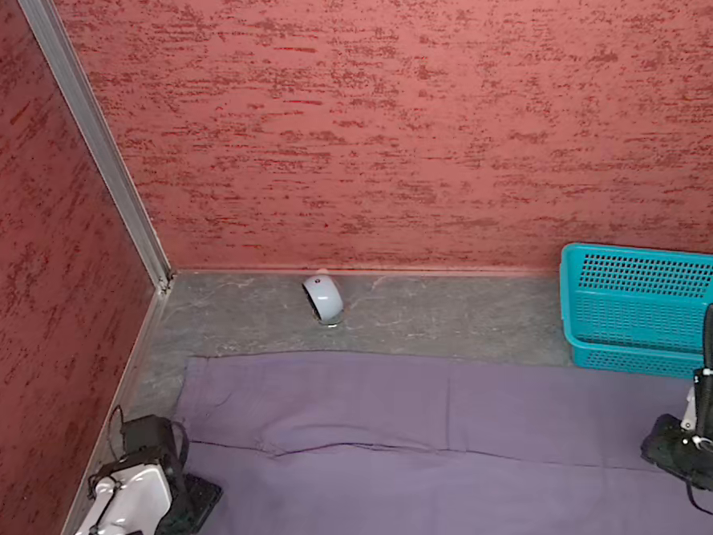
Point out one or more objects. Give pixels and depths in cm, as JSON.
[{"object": "white egg-shaped timer", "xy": [322, 291], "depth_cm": 108.9}]
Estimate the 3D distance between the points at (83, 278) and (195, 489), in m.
0.434
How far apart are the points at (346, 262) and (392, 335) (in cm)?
22.3
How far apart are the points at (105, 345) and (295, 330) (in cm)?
34.5
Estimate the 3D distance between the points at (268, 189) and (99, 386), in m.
0.471
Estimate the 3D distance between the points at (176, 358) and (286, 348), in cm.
20.6
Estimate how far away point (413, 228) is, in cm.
117.7
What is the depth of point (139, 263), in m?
1.209
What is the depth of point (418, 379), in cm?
105.9
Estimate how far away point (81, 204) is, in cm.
98.1
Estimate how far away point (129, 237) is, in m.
1.161
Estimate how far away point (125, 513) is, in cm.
51.9
